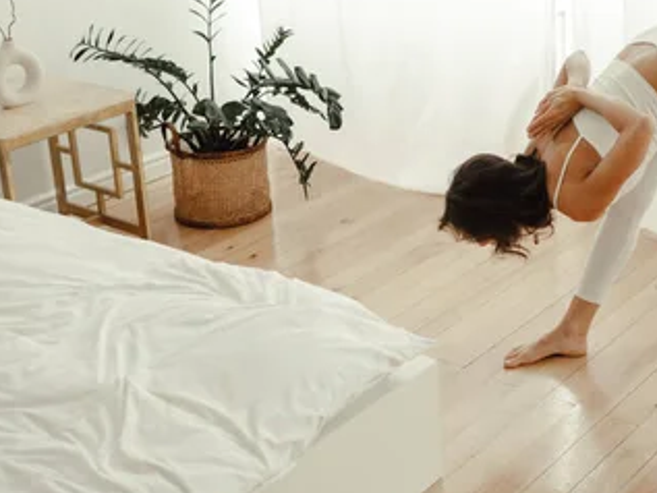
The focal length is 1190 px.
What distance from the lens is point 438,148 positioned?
4.21m

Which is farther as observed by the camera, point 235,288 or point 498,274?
point 498,274

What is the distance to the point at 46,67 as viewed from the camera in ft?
13.2

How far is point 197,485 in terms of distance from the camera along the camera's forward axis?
79.2 inches

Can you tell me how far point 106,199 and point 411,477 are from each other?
2.08 metres

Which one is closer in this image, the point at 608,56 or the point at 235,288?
the point at 235,288

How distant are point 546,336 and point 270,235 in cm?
120

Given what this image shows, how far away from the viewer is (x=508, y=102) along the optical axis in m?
3.97

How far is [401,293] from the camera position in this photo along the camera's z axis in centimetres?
348

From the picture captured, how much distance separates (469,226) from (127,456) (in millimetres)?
875

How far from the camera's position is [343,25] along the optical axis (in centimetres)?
433

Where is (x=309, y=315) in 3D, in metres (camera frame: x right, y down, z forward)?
(-0.04, 0.14, 2.45)

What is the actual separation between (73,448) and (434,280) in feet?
5.48

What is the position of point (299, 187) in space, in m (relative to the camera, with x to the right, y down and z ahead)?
(-0.11, -0.22, 4.36)

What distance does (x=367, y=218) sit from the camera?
4.03 metres

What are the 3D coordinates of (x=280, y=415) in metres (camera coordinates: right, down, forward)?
(-0.09, 0.31, 2.18)

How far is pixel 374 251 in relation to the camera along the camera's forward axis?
12.4 ft

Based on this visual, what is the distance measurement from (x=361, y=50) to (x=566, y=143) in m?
1.84

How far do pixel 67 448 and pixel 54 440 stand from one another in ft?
0.16

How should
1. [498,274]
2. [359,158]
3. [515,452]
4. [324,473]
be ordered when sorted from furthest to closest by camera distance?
[359,158], [498,274], [515,452], [324,473]

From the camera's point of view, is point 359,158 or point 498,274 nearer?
point 498,274

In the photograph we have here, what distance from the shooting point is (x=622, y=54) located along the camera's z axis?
2.78 m

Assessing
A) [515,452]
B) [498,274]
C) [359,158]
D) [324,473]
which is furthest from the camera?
[359,158]
